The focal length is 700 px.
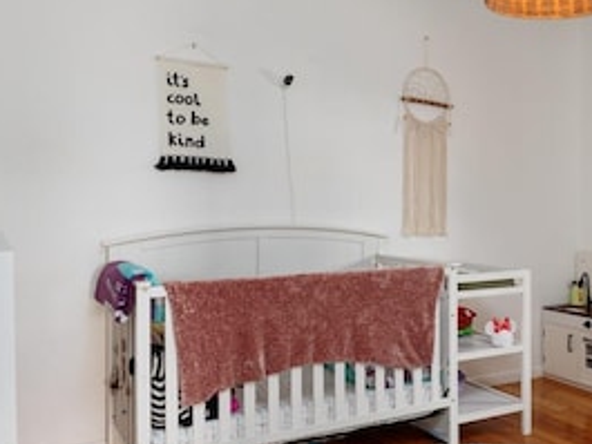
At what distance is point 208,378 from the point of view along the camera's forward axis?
2.62 m

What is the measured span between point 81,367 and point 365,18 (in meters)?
2.16

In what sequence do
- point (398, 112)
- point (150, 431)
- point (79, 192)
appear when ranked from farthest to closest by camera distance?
1. point (398, 112)
2. point (79, 192)
3. point (150, 431)

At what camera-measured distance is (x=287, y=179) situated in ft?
11.7

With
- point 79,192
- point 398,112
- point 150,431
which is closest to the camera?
point 150,431

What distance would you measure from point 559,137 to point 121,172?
258 centimetres

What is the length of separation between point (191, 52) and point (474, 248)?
6.20ft

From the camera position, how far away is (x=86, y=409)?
3280 millimetres

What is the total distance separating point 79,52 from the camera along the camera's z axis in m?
3.22

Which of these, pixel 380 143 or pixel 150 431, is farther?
pixel 380 143

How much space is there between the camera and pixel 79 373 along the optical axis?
3265mm

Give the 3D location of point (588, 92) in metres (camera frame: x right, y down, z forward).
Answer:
(1.85, -0.83, 4.13)

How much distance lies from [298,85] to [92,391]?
1680 mm

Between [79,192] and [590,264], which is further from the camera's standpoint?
[590,264]

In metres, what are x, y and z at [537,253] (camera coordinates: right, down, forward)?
(1.50, 0.20, 4.14)

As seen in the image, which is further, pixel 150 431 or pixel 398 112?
pixel 398 112

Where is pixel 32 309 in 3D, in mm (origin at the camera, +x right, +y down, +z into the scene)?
(-1039, 354, 3194)

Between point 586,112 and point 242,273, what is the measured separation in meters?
2.38

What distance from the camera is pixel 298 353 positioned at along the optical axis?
2.75 m

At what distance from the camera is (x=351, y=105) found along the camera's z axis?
12.1 feet

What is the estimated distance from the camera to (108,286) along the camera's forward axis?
299cm

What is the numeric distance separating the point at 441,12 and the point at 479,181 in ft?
3.29

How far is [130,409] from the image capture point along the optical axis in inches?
109
